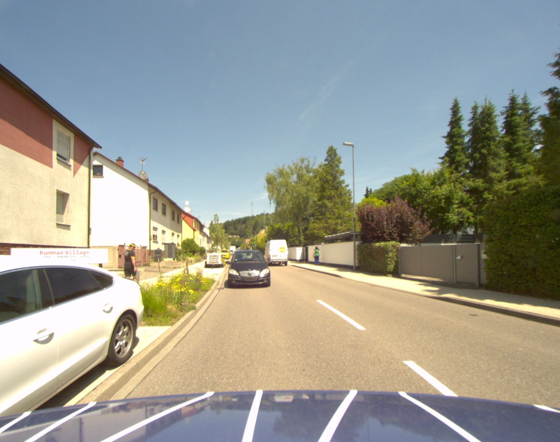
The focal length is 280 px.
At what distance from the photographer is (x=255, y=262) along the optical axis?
11.8 meters

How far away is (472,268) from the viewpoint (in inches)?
403

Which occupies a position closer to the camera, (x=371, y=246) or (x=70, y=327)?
(x=70, y=327)

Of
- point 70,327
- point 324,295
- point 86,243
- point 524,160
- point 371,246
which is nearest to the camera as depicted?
point 70,327

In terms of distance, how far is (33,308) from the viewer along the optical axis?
2.16 m

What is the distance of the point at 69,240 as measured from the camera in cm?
1195

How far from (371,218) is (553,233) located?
31.5ft

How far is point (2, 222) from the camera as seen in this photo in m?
8.42

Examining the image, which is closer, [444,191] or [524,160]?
[444,191]

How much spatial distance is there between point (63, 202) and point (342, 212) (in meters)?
22.5

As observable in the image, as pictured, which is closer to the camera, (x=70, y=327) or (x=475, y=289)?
(x=70, y=327)

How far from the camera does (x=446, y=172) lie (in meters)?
19.5

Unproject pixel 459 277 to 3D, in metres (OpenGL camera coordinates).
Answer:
(6.66, -2.17, -10.77)

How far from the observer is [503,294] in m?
8.39

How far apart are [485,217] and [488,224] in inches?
10.2

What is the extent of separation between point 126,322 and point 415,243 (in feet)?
51.2

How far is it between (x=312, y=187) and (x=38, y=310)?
35.8 metres

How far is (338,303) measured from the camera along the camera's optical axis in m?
8.38

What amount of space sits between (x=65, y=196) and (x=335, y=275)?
14.5 meters

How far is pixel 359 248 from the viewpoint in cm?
1752

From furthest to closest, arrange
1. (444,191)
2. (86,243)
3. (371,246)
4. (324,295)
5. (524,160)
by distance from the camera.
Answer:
(524,160) → (444,191) → (371,246) → (86,243) → (324,295)

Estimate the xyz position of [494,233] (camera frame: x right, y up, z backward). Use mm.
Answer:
(6390, -434, -8873)

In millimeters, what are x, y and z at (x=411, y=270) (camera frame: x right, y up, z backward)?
(6191, -2409, -13549)
